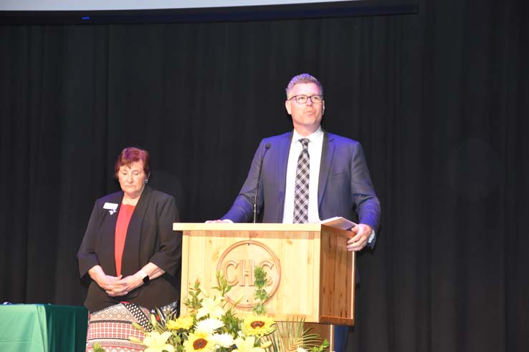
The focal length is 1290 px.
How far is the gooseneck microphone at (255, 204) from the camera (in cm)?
626.7
